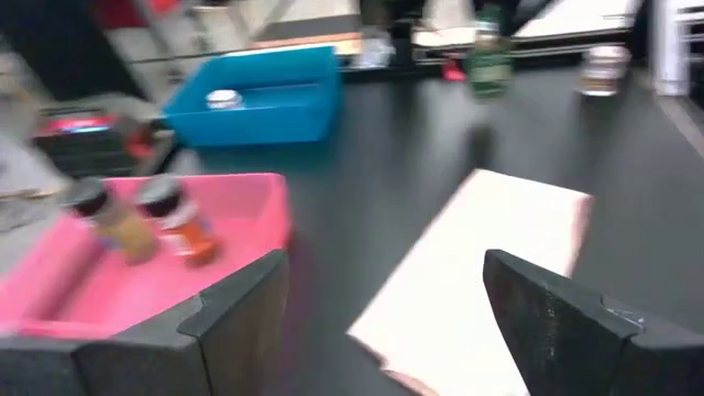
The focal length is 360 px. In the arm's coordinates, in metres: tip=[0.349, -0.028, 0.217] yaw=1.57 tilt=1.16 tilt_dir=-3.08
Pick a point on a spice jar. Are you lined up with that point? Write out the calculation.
Spice jar: at (165, 202)
Spot straight below the gripper: below the image
Offset right in the image ≈ -0.209 m
Offset up in the image ≈ 0.177 m
Image right, in the arm's axes = (cos(yaw), sin(yaw)) = (cos(1.57), sin(1.57)) = (0.001, 1.000)
Image up, in the arm's axes = (-sin(yaw), cos(yaw)) = (-1.000, 0.001)
Move = offset right * image right + offset up * image up = -0.209 * (0.001, 1.000) + 0.177 * (-1.000, 0.001) = (-0.177, -0.209) m
Target = tip + move = (0.349, -0.028) + (-0.177, -0.209) = (0.172, -0.237) m
Distance to move = sqrt((-0.177)^2 + (-0.209)^2) = 0.274 m
Lined up (within 0.02 m)? 0.274 >= 0.02, so no
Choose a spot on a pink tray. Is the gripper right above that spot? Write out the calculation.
Pink tray: at (77, 295)
Spot straight below the gripper: below the image
Offset right in the image ≈ -0.358 m
Offset up in the image ≈ 0.149 m
Image right, in the arm's axes = (cos(yaw), sin(yaw)) = (cos(1.57), sin(1.57)) = (0.001, 1.000)
Image up, in the arm's axes = (-sin(yaw), cos(yaw)) = (-1.000, 0.001)
Move = offset right * image right + offset up * image up = -0.358 * (0.001, 1.000) + 0.149 * (-1.000, 0.001) = (-0.149, -0.358) m
Target = tip + move = (0.349, -0.028) + (-0.149, -0.358) = (0.200, -0.386) m
Distance to move = sqrt((-0.149)^2 + (-0.358)^2) = 0.388 m
Lined up (within 0.02 m)? 0.388 >= 0.02, so no
